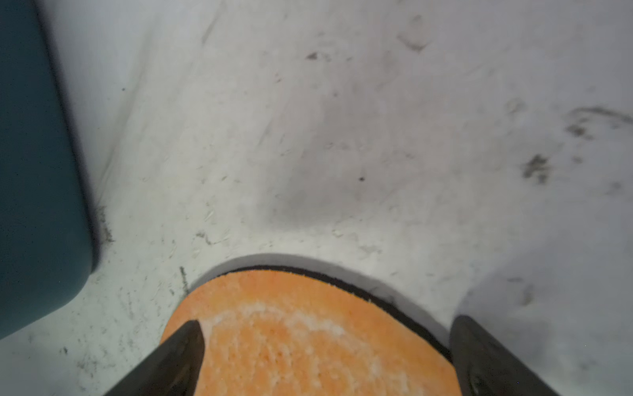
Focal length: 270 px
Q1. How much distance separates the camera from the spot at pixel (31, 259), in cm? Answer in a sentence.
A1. The camera is separated from the spot at pixel (31, 259) by 15.3 cm.

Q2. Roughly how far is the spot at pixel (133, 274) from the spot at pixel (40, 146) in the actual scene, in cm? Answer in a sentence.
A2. In the real scene, the spot at pixel (133, 274) and the spot at pixel (40, 146) are separated by 8.9 cm, point to point.

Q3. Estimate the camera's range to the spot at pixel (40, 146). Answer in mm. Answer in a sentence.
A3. The distance from the camera to the spot at pixel (40, 146) is 162 mm.

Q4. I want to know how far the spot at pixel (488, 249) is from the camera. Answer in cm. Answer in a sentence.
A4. The spot at pixel (488, 249) appears at a camera distance of 8.7 cm.

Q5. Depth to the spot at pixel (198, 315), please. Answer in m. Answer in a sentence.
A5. The camera sees the spot at pixel (198, 315) at a depth of 0.153 m.

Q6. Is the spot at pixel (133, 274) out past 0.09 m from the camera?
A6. Yes.

